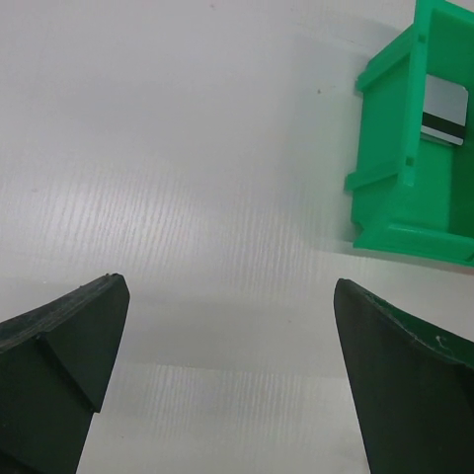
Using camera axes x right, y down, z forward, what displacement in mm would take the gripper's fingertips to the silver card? (184, -131, 188)
